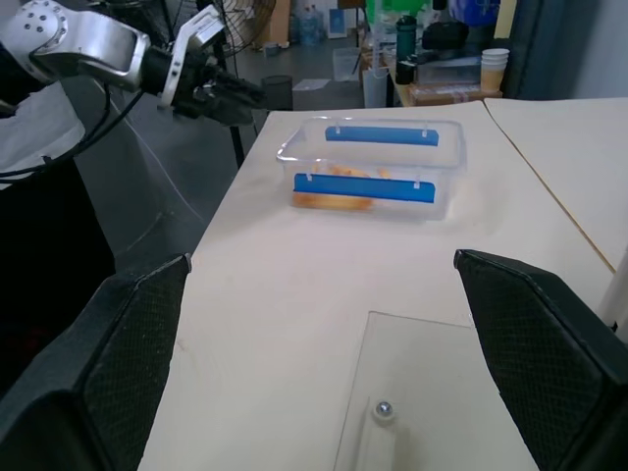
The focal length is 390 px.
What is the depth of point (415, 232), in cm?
40.2
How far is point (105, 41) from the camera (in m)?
0.349
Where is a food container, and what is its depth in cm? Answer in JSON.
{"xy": [349, 164], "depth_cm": 40.8}
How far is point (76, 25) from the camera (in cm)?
34.1
